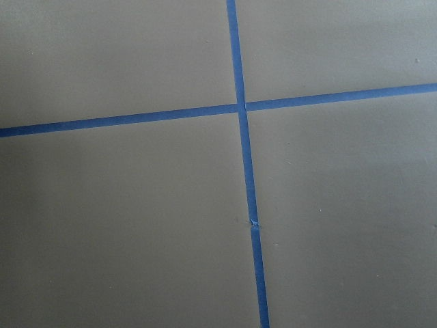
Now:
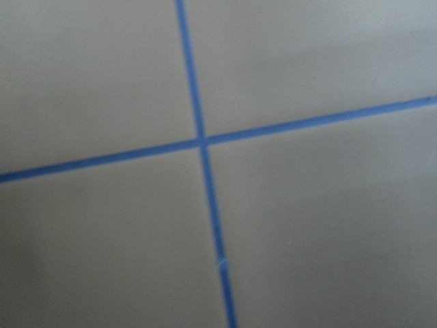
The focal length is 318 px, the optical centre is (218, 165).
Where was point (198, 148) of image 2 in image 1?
[237, 112]
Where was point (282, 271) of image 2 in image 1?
[310, 237]
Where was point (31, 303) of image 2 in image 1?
[67, 250]
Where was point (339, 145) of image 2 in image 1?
[376, 119]
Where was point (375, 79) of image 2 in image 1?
[416, 57]
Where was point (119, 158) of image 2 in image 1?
[161, 116]
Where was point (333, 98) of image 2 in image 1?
[374, 73]
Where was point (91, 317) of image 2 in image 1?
[124, 267]
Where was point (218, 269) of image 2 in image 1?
[249, 231]
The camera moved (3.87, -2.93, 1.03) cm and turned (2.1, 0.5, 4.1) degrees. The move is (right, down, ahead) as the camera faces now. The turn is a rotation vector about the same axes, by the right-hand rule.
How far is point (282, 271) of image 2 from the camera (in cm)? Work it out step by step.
Same point in image 1: (310, 237)
Lens distortion: small
Without the rotation = (310, 237) rotated by (-2.1, -0.5, -4.1) degrees = (313, 242)
Shift in x = 313 - 282 = 31 px
Pixels from centre = 313 - 218 = 95 px
Depth = (focal length * move right - pixels from centre * move ahead) / shift = (318 * 3.87 - 95 * 1.03) / 31 = (1230.66 - 97.85) / 31 = 1132.81 / 31 = 36.5 cm
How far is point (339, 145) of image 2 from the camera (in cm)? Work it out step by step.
Same point in image 1: (376, 119)
Lens distortion: small
Without the rotation = (376, 119) rotated by (-2.1, -0.5, -4.1) degrees = (369, 120)
Shift in x = 369 - 339 = 30 px
Pixels from centre = 369 - 218 = 151 px
Depth = (focal length * move right - pixels from centre * move ahead) / shift = (318 * 3.87 - 151 * 1.03) / 30 = (1230.66 - 155.53) / 30 = 1075.13 / 30 = 35.8 cm
